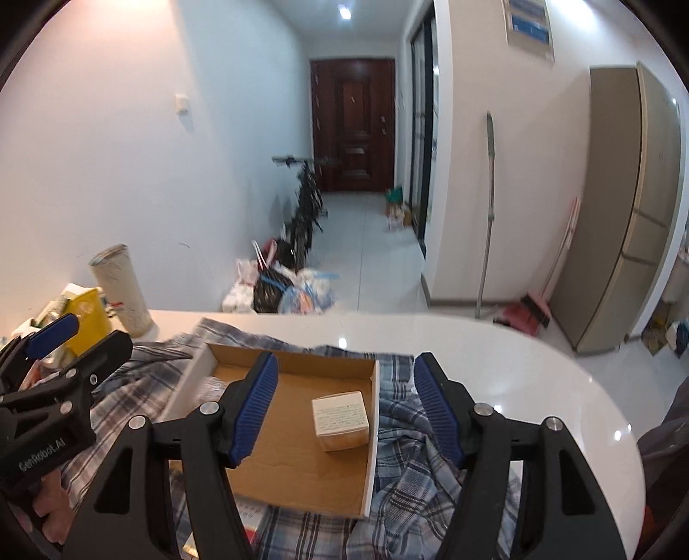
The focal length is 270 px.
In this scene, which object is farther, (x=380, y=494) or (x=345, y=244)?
(x=345, y=244)

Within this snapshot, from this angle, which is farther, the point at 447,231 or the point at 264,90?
the point at 264,90

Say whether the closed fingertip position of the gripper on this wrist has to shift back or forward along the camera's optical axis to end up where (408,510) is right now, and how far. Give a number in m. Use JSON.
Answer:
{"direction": "forward", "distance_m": 0.044}

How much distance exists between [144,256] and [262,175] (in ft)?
4.484

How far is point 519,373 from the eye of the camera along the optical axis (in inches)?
12.75

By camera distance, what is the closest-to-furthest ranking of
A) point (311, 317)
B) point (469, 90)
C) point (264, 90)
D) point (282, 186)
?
point (311, 317), point (469, 90), point (264, 90), point (282, 186)

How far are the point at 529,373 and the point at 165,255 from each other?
1263 mm

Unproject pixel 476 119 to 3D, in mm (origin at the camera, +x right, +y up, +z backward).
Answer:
(651, 823, -979)

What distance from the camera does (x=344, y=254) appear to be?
7.468 ft

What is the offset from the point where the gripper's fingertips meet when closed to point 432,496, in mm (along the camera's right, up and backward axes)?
(83, -163, -53)

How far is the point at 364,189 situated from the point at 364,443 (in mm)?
3978

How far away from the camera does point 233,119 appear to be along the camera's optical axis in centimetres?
133.4

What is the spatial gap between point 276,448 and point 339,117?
13.164ft

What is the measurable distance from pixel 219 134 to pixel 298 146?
182.5 cm

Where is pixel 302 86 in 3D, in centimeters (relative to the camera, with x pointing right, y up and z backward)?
(-52.7, 257.6, -264.2)

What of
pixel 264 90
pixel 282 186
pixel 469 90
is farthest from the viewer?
pixel 282 186

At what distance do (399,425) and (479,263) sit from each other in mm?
1375

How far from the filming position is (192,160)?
1.043 metres

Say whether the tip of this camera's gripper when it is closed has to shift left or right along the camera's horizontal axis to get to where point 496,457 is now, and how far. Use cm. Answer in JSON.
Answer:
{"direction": "right", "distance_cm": 4.0}

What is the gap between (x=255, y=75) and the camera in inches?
57.05

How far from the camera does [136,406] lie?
27.0 cm

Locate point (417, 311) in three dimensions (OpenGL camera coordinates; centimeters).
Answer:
(46.7, -15.0, -161.1)

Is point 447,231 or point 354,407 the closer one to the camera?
point 354,407

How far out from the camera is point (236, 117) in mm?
1360

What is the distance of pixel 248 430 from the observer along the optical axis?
7.7 cm

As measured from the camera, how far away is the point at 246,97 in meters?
1.425

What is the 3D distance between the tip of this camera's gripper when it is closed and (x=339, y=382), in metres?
0.208
